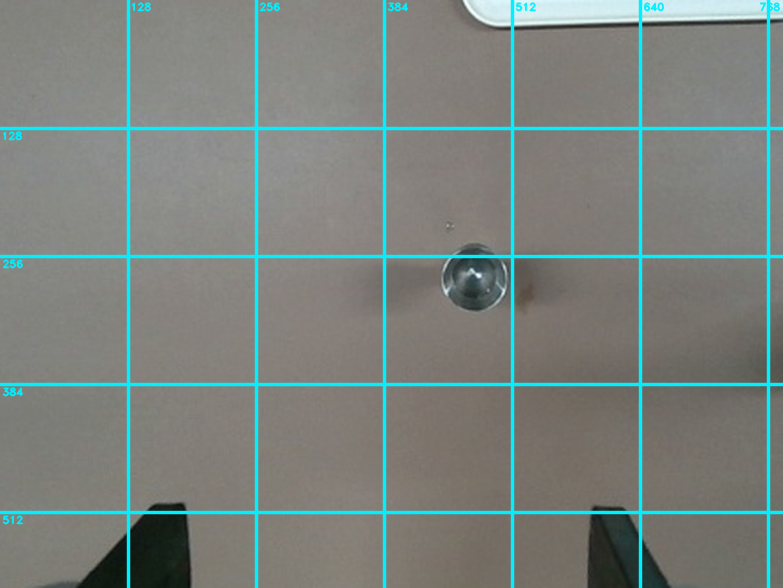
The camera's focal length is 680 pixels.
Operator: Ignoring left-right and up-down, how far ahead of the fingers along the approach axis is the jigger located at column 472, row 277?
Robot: approximately 0.409 metres
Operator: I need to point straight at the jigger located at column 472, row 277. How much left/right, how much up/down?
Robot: right by 0.044 metres and up by 0.036 metres
